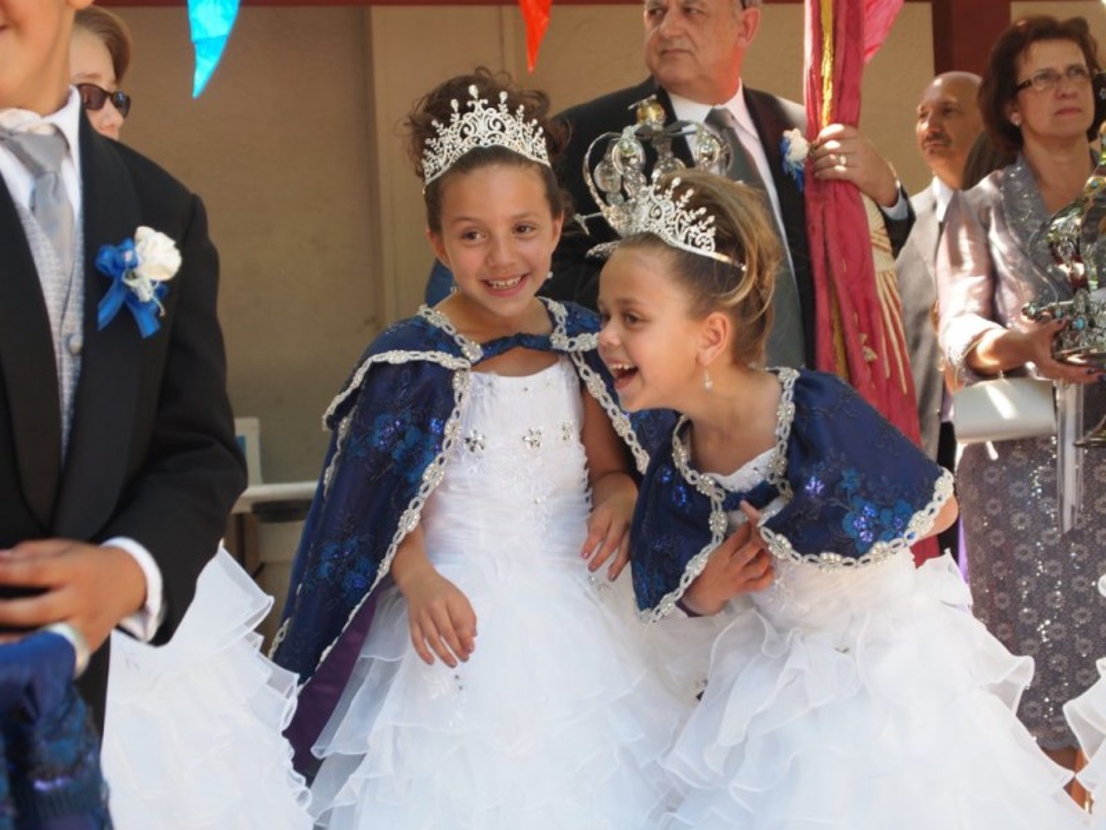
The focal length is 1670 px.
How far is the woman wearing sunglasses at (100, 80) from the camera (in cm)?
384.6
